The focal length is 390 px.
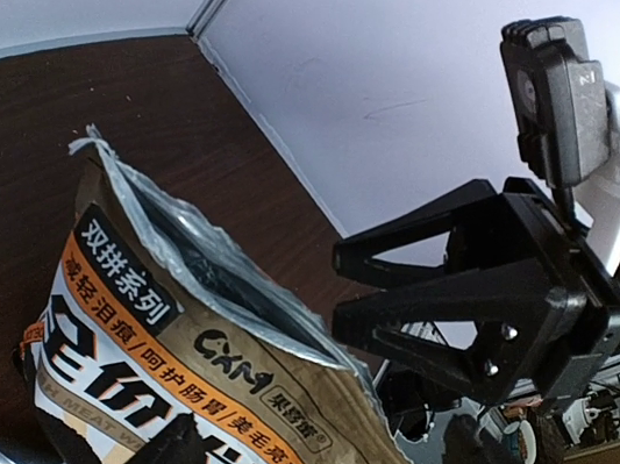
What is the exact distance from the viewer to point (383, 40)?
0.58 metres

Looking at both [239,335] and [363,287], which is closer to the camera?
[239,335]

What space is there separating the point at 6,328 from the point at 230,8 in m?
0.67

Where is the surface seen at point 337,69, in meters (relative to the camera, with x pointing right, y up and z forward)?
(0.047, 0.284, 0.642)

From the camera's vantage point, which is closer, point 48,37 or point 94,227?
point 94,227

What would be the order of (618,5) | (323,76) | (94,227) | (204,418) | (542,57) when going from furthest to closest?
(323,76), (618,5), (204,418), (94,227), (542,57)

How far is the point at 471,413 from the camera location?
0.71 m

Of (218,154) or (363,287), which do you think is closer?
(218,154)

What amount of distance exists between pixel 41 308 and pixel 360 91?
22.50 inches

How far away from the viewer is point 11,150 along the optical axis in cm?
36.3

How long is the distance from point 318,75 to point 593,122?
619 millimetres

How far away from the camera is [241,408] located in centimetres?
16.4

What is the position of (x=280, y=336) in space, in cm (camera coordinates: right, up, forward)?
(-1.1, -3.8, 14.0)

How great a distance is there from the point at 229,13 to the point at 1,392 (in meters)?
0.73

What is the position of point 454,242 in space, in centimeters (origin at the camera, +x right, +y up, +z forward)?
(6.7, -0.5, 17.4)

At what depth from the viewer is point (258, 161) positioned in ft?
2.14

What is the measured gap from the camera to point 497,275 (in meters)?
0.12

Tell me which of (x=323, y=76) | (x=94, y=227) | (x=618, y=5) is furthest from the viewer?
(x=323, y=76)

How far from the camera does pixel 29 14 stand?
0.39 meters

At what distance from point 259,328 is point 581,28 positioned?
0.489ft

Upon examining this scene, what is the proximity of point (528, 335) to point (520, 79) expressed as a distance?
87 millimetres

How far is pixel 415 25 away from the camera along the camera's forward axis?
0.55m

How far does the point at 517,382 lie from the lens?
12.6 cm
